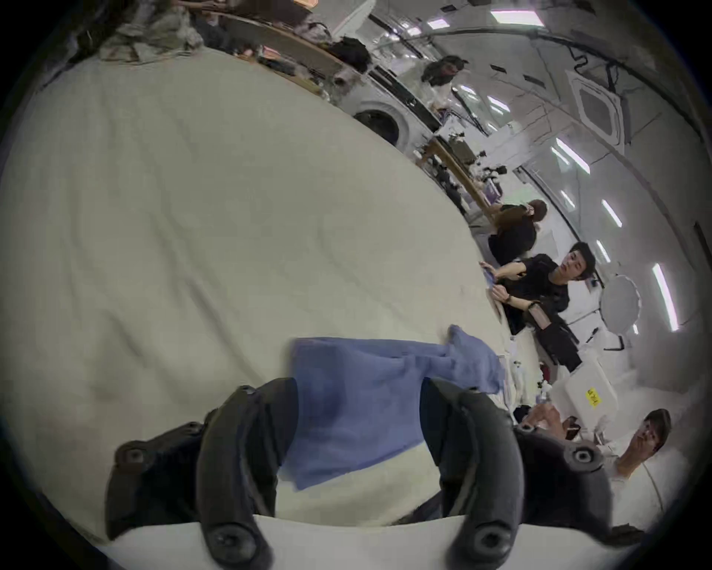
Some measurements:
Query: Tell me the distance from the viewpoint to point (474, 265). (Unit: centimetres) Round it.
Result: Looks like 76cm.
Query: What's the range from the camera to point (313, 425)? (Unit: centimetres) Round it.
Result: The camera is 15cm from point (313, 425).
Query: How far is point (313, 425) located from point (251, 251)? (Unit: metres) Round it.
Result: It comes to 0.16m.
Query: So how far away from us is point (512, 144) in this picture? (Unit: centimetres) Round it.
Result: 408cm from the camera.
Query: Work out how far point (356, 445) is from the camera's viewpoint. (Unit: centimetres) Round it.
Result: I'd say 16cm.
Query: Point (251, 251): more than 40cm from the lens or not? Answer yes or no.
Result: No.
